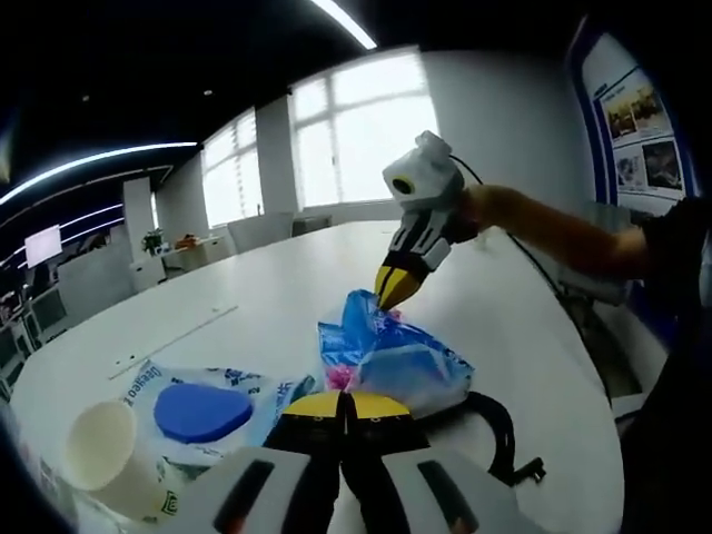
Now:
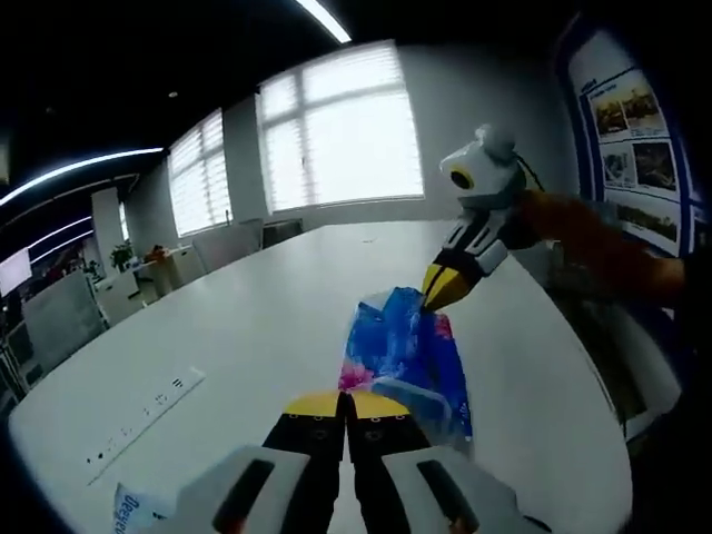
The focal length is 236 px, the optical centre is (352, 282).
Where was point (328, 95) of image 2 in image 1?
[358, 98]
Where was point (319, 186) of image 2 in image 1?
[348, 184]
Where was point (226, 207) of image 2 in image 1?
[258, 201]
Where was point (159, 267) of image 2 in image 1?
[189, 255]
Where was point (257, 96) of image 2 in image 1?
[289, 97]
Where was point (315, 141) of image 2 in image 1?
[344, 142]
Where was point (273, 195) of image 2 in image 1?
[303, 192]
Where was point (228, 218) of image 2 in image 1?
[259, 212]
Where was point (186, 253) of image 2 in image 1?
[216, 242]
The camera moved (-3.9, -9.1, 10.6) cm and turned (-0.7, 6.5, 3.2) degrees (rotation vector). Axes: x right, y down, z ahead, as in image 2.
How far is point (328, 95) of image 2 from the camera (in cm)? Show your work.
In image 1: (358, 98)
Lens distortion: too large to triangulate
Depth by eye: about 184.3 cm
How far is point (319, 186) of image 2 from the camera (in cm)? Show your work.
In image 1: (348, 184)
Lens distortion: too large to triangulate
Depth by eye: about 228.5 cm
